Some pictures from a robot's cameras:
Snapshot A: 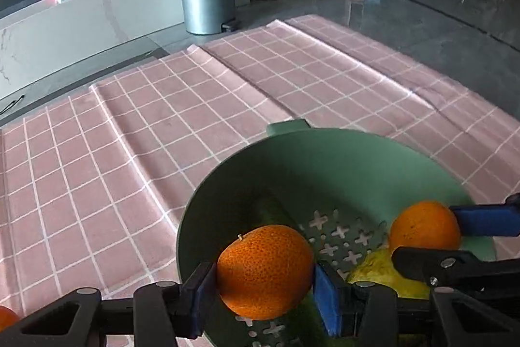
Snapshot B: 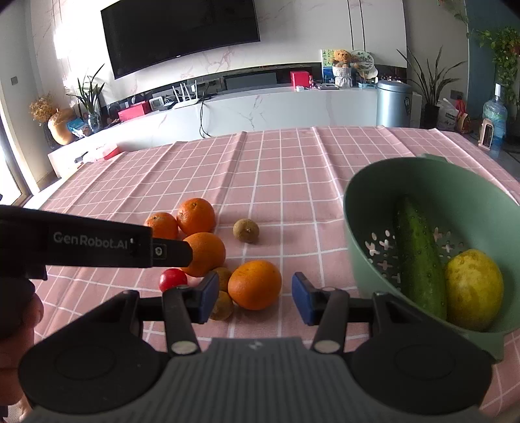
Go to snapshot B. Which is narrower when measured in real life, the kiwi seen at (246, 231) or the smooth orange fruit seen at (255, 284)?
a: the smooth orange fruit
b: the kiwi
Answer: b
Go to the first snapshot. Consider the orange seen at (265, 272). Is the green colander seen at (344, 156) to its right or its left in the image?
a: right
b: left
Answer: a
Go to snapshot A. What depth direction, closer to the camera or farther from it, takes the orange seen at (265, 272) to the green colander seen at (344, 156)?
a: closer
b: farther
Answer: b
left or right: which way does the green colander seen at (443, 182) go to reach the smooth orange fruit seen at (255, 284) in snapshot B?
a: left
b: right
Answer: a
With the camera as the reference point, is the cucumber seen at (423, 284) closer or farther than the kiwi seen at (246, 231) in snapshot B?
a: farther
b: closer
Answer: b
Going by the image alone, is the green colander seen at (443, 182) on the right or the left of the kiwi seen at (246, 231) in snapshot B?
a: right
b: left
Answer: a
